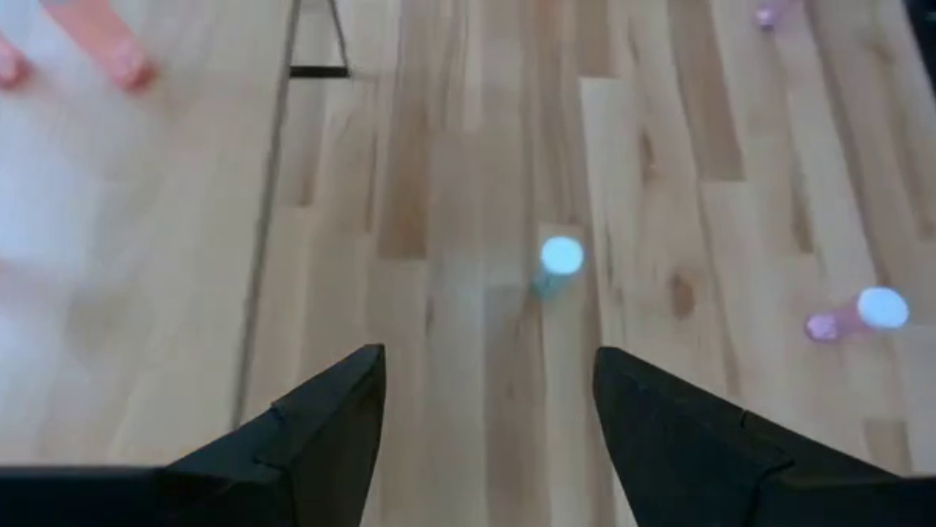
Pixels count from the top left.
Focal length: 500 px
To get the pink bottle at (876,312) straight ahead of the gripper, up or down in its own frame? Down.
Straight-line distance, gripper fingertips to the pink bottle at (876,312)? 0.332 meters.
